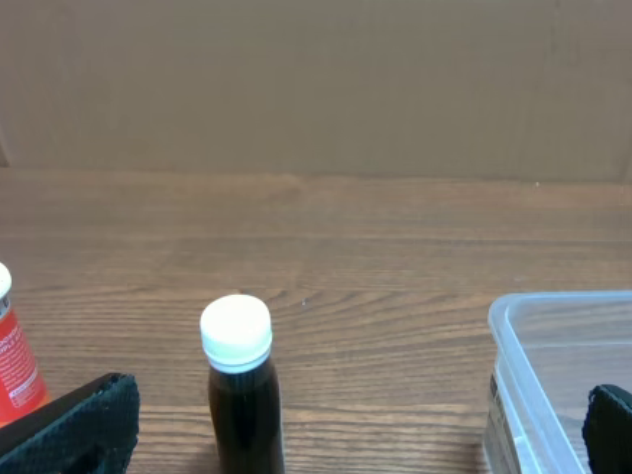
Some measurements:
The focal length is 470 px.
Has the spot at column 517, row 408 got more than 40 cm of space between it and the camera? Return a boolean.
False

From the camera's point of view, which is nearer: the spot at column 538, row 305 or the spot at column 625, row 246?
The spot at column 538, row 305

Is it the spot at column 142, row 36 or the spot at column 498, row 262 that's closer to the camera?
The spot at column 498, row 262

How far into the scene is the spot at column 410, row 190, counting from the camera?
57.4 cm

Estimate how far from the lens the spot at column 165, row 392 is.
31.1 cm

